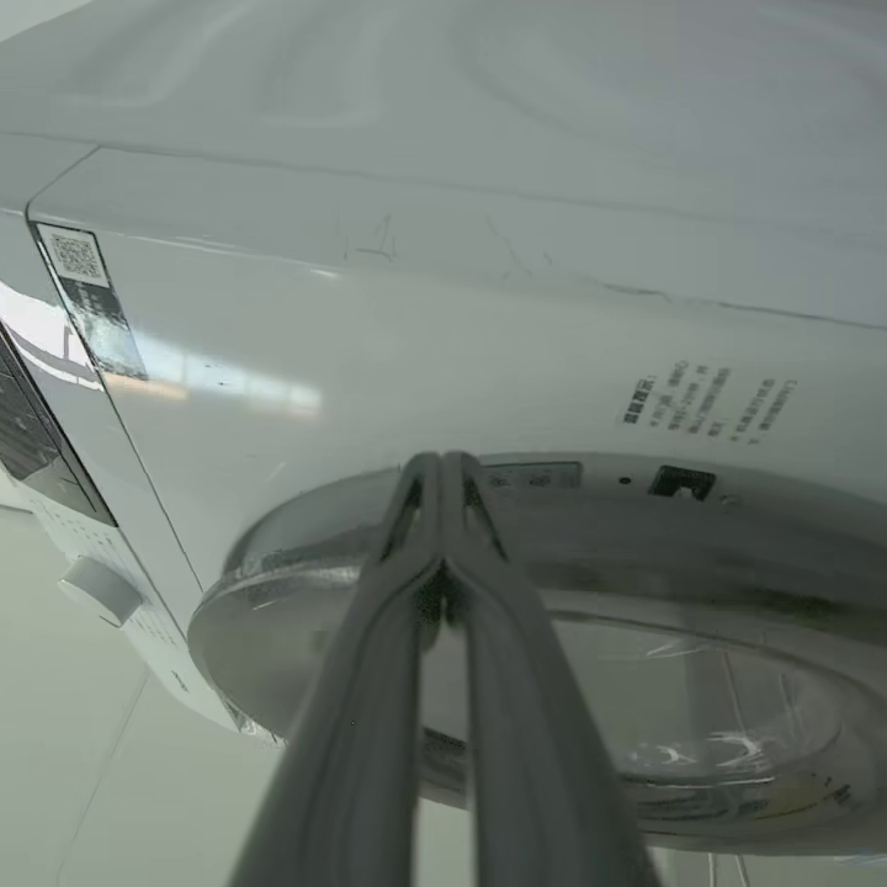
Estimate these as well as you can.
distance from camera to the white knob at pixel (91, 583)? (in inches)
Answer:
15.9 in.
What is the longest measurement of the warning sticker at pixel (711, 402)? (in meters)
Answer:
0.047 m.
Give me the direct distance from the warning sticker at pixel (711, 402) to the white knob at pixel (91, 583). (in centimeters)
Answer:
39.8 cm.
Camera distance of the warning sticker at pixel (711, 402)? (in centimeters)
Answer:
19.1 cm.
